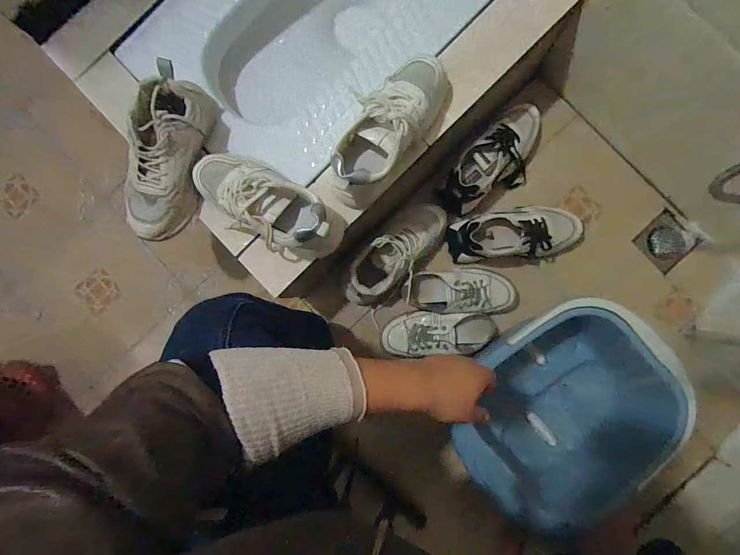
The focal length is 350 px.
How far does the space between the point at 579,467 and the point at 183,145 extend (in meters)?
0.912

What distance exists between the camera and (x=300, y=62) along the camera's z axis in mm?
757

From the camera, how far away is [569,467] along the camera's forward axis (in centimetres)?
70.0

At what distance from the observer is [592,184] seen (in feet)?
2.570

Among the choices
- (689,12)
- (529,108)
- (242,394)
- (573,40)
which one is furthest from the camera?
(529,108)

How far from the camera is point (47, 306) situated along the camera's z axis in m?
0.880

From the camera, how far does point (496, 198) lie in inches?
30.62

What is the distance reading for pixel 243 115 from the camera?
2.354ft

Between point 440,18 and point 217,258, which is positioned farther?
point 217,258

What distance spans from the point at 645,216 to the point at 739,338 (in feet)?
1.097

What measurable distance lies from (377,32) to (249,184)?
1.177ft

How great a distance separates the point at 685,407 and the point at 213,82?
980 millimetres

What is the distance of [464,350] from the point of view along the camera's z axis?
0.731 meters

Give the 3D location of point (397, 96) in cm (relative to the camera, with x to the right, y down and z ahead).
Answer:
(4.1, -26.9, 52.4)

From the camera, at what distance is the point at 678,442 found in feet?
1.877

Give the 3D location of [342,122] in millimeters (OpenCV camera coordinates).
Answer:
(-48, -271, 614)

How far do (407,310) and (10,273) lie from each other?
0.860 meters

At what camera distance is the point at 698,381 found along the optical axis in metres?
0.770

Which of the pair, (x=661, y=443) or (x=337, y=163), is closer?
(x=337, y=163)

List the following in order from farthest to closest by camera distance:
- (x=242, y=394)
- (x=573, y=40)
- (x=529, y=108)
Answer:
(x=529, y=108) → (x=573, y=40) → (x=242, y=394)

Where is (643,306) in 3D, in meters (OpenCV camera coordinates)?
(0.612, 0.065, 0.786)

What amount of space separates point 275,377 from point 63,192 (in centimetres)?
94.0

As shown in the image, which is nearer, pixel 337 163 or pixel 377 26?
pixel 337 163
